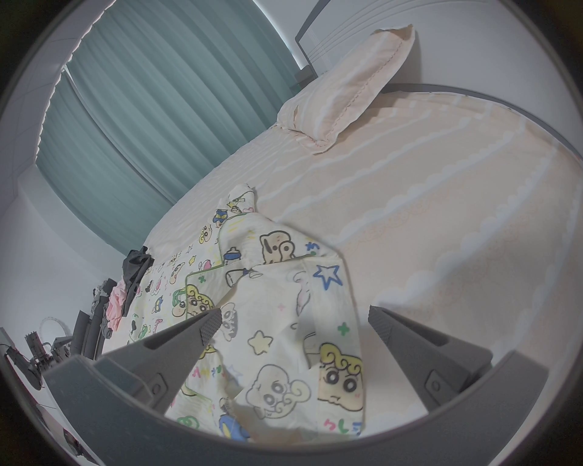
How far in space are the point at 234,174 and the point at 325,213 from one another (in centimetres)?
48.2

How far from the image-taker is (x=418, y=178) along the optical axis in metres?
0.142

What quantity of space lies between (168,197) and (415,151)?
1939 millimetres

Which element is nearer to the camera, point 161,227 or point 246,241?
point 246,241

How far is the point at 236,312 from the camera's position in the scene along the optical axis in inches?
6.02

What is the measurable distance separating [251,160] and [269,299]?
1.735 feet

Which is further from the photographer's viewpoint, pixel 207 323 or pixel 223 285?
pixel 223 285

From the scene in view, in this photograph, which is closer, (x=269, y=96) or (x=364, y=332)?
(x=364, y=332)

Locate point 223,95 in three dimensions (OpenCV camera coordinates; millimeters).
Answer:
(-549, -1119, 954)

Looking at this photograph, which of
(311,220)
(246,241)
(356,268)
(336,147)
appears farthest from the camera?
(336,147)

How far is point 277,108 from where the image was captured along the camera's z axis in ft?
3.818

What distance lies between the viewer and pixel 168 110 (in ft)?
2.922

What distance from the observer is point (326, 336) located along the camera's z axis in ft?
0.313

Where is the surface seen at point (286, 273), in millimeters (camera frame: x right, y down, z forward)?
(-4, 38, 143)

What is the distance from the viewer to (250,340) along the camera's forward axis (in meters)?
0.127

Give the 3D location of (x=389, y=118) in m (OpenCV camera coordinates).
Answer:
(0.212, -0.245, 0.256)

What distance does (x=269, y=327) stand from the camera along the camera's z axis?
12.4 cm

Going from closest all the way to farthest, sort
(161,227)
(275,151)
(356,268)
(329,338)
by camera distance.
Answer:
(329,338) < (356,268) < (275,151) < (161,227)

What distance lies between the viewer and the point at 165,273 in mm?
321

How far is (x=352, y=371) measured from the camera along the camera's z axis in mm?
76

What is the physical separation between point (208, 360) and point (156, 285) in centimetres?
33.4

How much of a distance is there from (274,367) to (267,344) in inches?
0.79

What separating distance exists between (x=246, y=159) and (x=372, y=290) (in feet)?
2.172
